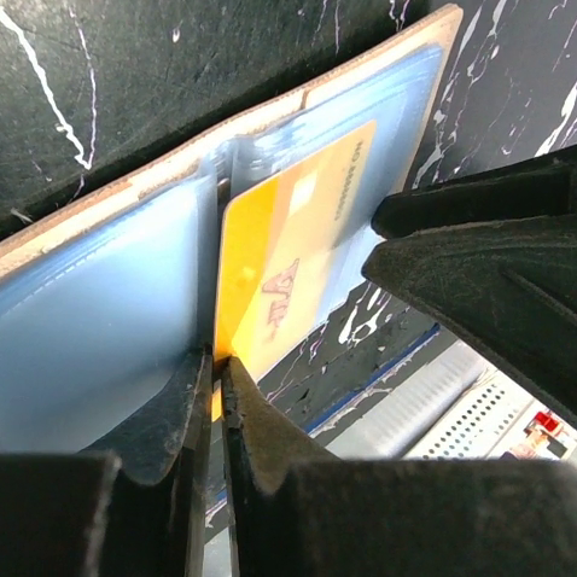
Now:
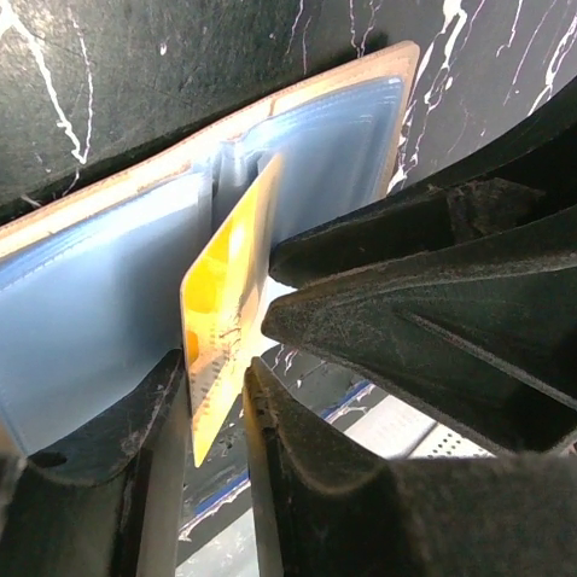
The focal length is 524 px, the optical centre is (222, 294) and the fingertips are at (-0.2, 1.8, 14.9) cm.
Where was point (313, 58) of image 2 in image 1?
[346, 34]
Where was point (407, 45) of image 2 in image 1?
[450, 10]
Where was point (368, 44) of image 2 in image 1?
[409, 13]
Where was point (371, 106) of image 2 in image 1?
[410, 85]
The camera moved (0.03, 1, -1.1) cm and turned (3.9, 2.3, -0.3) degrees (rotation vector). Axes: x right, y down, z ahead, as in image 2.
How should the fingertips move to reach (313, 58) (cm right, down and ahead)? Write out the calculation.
Same point in image 1: (346, 34)
Lens distortion: small
Corrected for the turn = (346, 34) rotated by (-3.9, -2.3, 0.3) degrees = (322, 80)
Disparity in y = 80 - 58 = 22 px
Pixels from centre = 80 - 294 = -214 px
Depth = (focal length × move down - pixels from centre × move ahead) / disparity = (524 × 1 - (-214) × (-1.1)) / 22 = (524 - 235.4) / 22 = 288.6 / 22 = 13.1 cm
Right of the camera = (x - centre x) × depth / focal length = (313 - 222) × 13.1 / 524 = 2.3 cm
Down from the camera = (y - centre y) × depth / focal length = (58 - 294) × 13.1 / 524 = -5.9 cm
Offset = (right, down, depth) - fingertips = (2.3, -5.9, 13.1) - (-0.2, 1.8, 14.9) = (2.5, -7.7, -1.8) cm
Is that point where the fingertips would close? no
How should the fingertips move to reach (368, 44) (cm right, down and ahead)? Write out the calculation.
Same point in image 1: (409, 13)
Lens distortion: small
Corrected for the turn = (409, 13) rotated by (-3.9, -2.3, 0.3) degrees = (381, 62)
Disparity in y = 62 - 44 = 18 px
Pixels from centre = 62 - 294 = -232 px
Depth = (focal length × move down - pixels from centre × move ahead) / disparity = (524 × 1 - (-232) × (-1.1)) / 18 = (524 - 255.2) / 18 = 268.8 / 18 = 14.9 cm
Right of the camera = (x - centre x) × depth / focal length = (368 - 222) × 14.9 / 524 = 4.2 cm
Down from the camera = (y - centre y) × depth / focal length = (44 - 294) × 14.9 / 524 = -7.1 cm
Offset = (right, down, depth) - fingertips = (4.2, -7.1, 14.9) - (-0.2, 1.8, 14.9) = (4.4, -8.9, 0.0) cm
Is that point where the fingertips would close? no
